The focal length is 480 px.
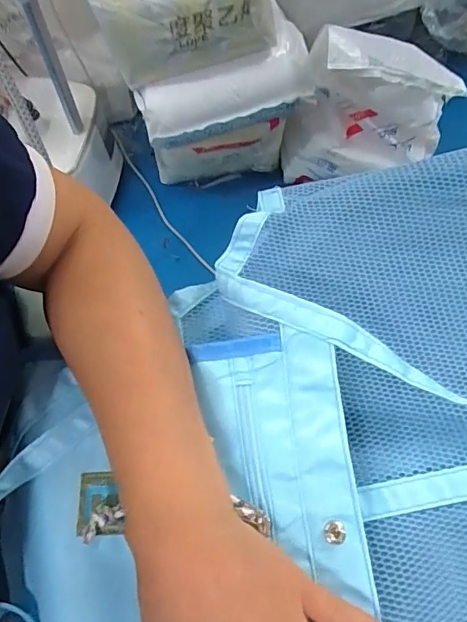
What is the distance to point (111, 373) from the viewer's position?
277mm

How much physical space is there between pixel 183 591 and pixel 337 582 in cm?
8.7

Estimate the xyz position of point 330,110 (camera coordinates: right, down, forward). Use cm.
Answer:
(21.7, -45.0, 105.3)

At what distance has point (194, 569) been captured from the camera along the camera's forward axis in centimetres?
24.1

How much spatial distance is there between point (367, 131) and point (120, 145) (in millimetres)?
605

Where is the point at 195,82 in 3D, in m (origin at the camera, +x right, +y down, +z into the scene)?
(-0.072, -0.432, 0.885)

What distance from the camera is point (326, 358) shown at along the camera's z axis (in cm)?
29.1

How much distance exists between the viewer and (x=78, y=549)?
0.992 feet

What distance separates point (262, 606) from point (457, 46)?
4.275 feet

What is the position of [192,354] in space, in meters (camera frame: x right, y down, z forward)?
(-0.027, 0.028, 0.314)

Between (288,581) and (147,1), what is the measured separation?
81.2 centimetres

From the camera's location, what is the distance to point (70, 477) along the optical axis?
0.313 meters

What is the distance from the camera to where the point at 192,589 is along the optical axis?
23.8 centimetres

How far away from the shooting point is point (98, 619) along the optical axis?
0.941 feet

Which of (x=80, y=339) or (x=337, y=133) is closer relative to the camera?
(x=80, y=339)

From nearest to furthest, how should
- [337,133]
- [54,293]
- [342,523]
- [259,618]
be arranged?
[259,618]
[342,523]
[54,293]
[337,133]

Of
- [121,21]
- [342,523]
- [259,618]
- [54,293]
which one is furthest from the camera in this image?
[121,21]

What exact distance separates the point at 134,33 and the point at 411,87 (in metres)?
0.574

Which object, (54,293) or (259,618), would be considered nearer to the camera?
(259,618)

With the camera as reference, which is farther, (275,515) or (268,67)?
(268,67)

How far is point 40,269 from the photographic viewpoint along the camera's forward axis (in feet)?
1.020

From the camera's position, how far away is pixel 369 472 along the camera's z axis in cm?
31.2

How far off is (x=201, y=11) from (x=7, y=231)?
0.669 m
